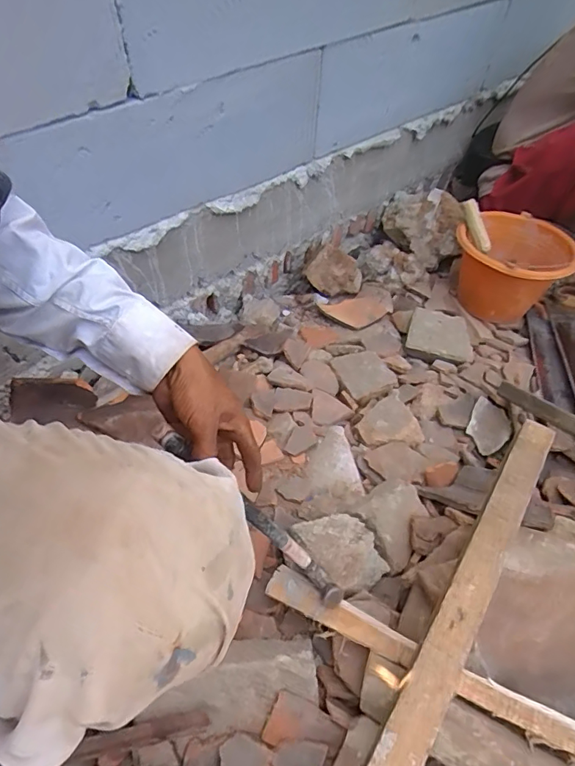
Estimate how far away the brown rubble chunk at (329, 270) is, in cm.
112.8
